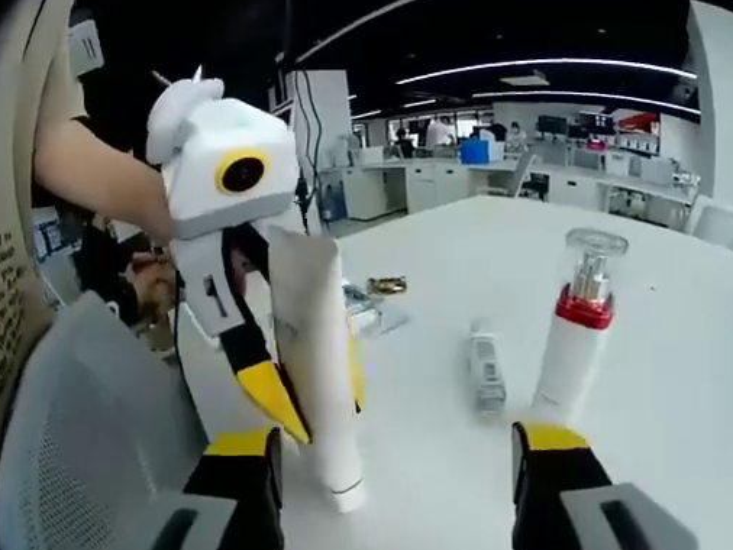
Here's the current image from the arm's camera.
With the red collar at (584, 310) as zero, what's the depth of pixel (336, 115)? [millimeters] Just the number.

4341

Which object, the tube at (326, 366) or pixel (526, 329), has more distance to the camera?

pixel (526, 329)

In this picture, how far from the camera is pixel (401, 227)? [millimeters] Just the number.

830

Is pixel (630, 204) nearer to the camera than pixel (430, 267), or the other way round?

pixel (430, 267)

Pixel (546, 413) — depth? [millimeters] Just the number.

180

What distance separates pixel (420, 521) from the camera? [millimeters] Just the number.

155

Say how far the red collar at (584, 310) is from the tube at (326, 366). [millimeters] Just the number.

146

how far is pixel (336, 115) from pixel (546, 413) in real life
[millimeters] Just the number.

5131

